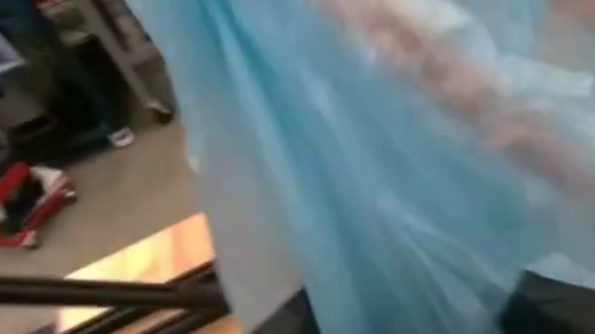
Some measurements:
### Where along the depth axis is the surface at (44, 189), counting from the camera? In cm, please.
210.6 centimetres

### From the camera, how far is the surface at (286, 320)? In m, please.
0.070 metres

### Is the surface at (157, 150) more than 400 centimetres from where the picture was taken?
no

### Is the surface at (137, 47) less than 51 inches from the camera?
no

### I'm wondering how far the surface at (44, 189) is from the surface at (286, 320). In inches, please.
91.1 inches

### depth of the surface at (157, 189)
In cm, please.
203.1 centimetres

